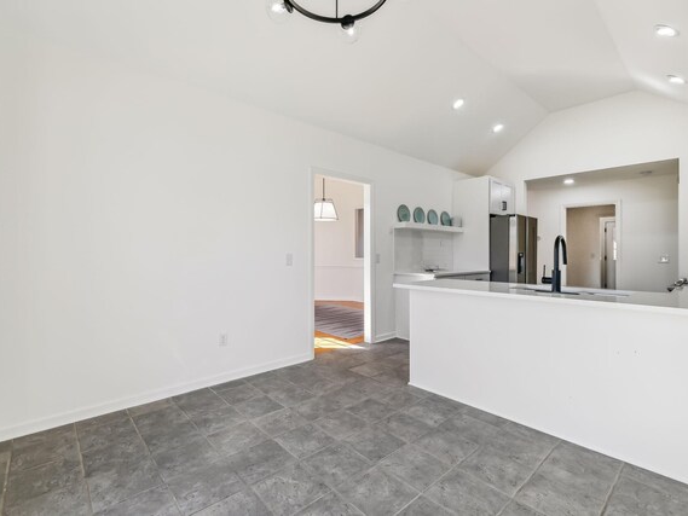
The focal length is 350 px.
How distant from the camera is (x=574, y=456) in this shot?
6.62ft

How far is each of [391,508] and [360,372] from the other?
1.84 meters

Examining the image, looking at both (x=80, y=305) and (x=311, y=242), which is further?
(x=311, y=242)

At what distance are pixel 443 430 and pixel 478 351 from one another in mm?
675

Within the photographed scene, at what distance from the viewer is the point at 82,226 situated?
250cm

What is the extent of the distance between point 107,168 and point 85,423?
183 centimetres

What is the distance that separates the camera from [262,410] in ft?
8.61

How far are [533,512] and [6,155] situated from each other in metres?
3.58

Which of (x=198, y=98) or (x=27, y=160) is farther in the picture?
(x=198, y=98)

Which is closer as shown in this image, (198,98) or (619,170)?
(198,98)

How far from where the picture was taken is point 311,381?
3223 mm

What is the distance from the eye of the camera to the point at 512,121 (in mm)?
5147

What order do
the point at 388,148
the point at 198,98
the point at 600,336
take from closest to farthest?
1. the point at 600,336
2. the point at 198,98
3. the point at 388,148

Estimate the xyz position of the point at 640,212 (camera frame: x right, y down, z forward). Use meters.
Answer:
(4.92, -0.76, 5.81)

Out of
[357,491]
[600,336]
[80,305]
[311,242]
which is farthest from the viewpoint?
[311,242]

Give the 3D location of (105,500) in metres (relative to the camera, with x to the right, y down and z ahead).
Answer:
(-1.14, 1.16, 1.66)

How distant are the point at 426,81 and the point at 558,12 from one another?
4.17 feet

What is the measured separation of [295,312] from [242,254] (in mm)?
872

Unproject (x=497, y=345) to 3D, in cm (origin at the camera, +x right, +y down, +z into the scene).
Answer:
(113, 64, 256)

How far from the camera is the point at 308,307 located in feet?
12.7

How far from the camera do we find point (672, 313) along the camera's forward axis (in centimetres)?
178

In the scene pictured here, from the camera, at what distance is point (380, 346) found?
4.43 metres

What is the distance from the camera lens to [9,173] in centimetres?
223
